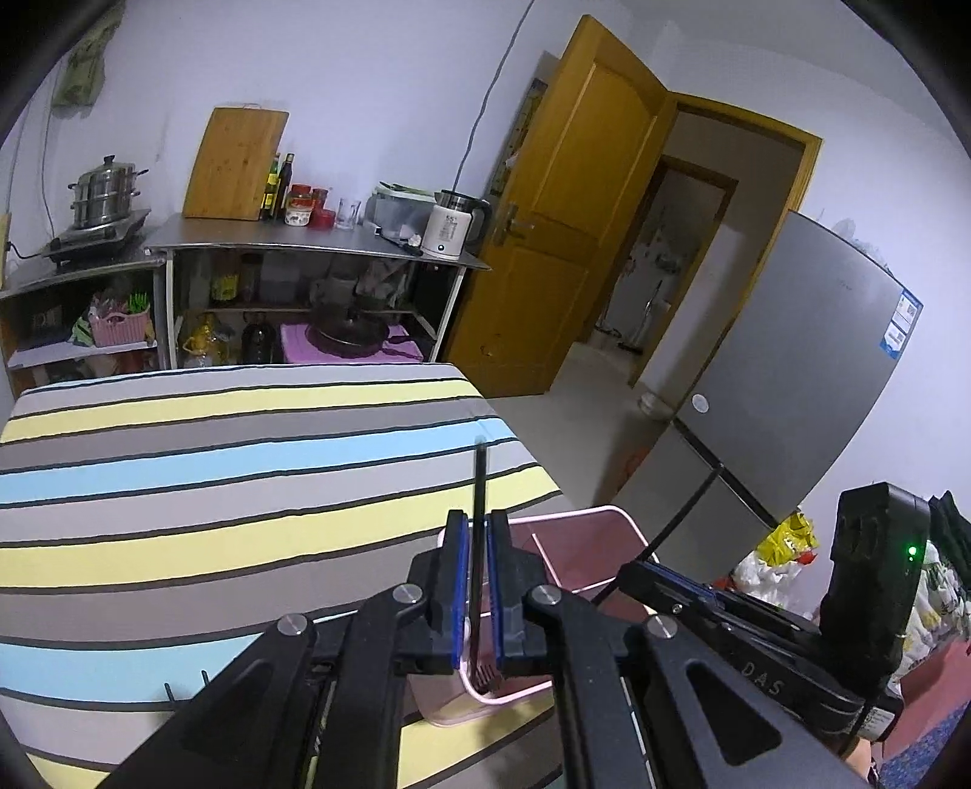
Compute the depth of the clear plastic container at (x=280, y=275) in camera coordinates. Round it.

about 120 centimeters

